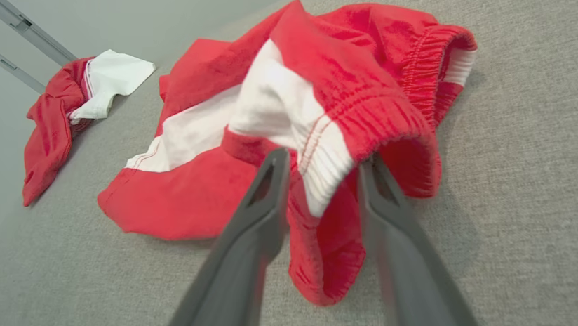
How far off is the surface at 182,277 from whoever took this picture (mm)? Number only. Answer: 218
How far would I have to move to get from the surface at 198,299 to the surface at 489,150 in a straight line (mm)? Number only. Answer: 136
Checking: how far is the surface at 97,191 from my camera right now (mm)? Number only. Answer: 338
Please report how much more distance separates the camera from the surface at 182,36 than from the surface at 567,285. Measure in mm. Number only. Answer: 694
How far is the surface at 182,36 to the surface at 182,277 (mm)? Number only. Answer: 723
How far away from the viewer does the surface at 198,299 sit (mm)? Number only. Answer: 65
Is it the surface at 11,10 or the surface at 489,150 that's farther from the camera? Answer: surface at 11,10
what is distance between the surface at 567,285 and the surface at 97,191
Measure in mm. Number only. Answer: 355
